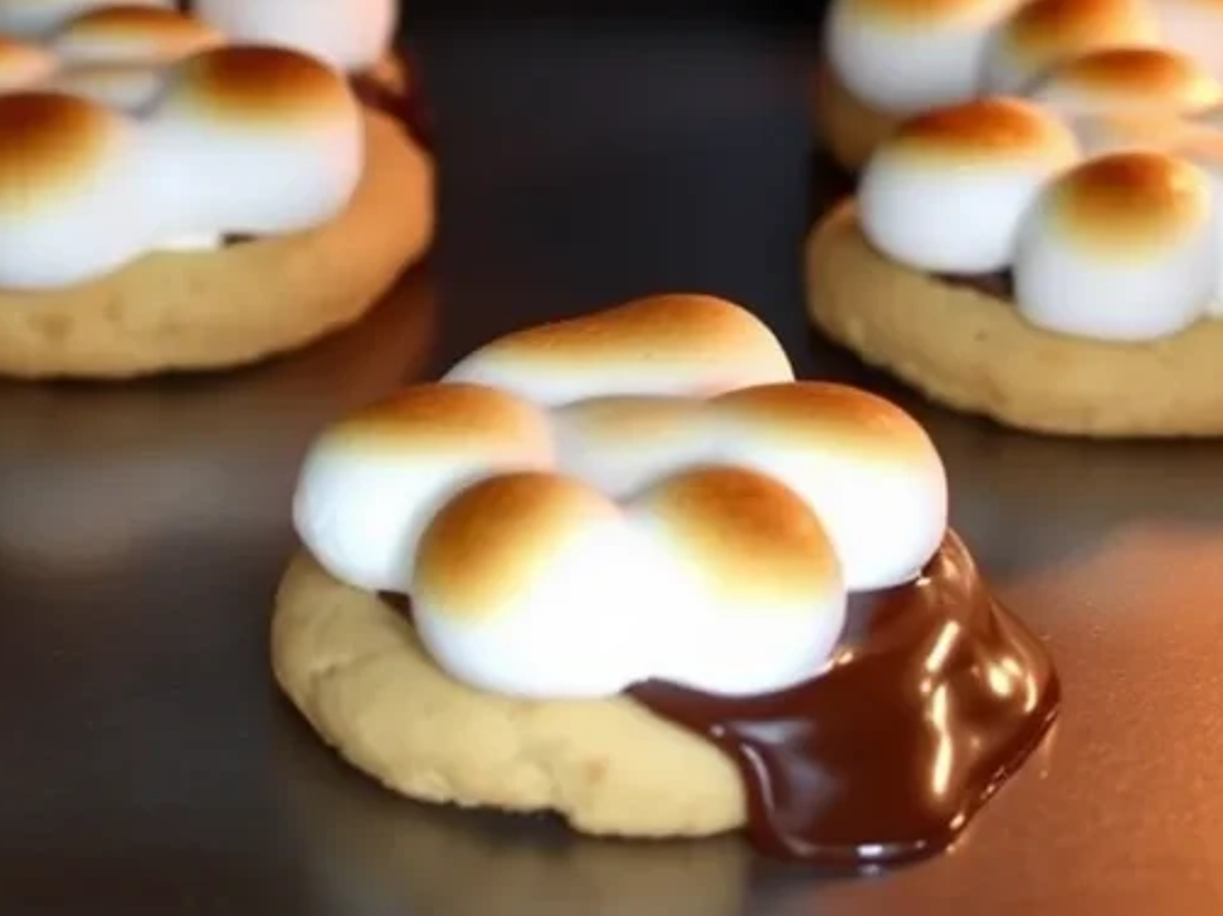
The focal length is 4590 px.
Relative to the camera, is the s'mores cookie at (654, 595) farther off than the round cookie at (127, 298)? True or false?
False.
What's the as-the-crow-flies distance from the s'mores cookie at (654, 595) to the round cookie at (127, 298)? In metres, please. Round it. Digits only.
0.14
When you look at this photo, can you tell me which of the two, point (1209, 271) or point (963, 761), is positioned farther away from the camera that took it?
point (1209, 271)
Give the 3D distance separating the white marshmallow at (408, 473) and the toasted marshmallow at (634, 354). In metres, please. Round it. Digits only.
0.04
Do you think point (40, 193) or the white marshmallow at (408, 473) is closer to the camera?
white marshmallow at (408, 473)
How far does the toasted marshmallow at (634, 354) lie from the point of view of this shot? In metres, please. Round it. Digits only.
0.57
